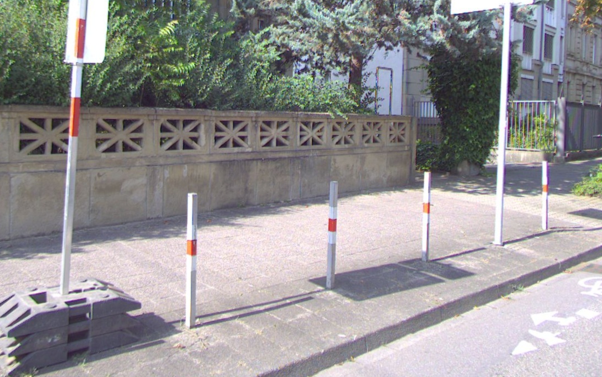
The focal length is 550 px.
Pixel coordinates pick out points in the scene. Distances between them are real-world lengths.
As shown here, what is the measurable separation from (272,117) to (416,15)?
3.30 m

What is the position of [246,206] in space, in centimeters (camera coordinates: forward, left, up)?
(799, 80, -25)

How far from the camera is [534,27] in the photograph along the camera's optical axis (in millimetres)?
35008

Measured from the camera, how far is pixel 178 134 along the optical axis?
7052mm

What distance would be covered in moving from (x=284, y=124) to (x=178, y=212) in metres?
2.45

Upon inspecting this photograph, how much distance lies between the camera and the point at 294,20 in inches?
364

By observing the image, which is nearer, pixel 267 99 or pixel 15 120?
pixel 15 120

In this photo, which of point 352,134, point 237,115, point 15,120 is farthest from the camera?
point 352,134

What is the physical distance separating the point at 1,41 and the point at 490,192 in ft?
30.3

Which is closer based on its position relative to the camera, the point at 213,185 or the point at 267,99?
the point at 213,185

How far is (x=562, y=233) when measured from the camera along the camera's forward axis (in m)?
7.76

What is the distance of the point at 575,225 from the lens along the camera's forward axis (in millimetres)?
8587

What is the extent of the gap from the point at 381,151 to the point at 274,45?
285 centimetres

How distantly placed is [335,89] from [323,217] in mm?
3569

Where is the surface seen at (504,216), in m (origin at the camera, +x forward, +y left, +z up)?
(8.54, -2.90, -0.36)

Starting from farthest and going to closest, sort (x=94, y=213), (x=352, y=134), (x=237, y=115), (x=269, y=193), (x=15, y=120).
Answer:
1. (x=352, y=134)
2. (x=269, y=193)
3. (x=237, y=115)
4. (x=94, y=213)
5. (x=15, y=120)

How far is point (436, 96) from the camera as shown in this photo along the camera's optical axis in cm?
1427

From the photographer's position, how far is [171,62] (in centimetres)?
714

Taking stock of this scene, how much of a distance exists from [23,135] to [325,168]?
5263 mm

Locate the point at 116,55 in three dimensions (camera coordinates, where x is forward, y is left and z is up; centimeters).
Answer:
(675, 239, 164)

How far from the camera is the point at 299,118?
8.87 m

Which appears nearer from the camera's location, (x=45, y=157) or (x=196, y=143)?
(x=45, y=157)

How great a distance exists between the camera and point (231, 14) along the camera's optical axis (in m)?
10.3
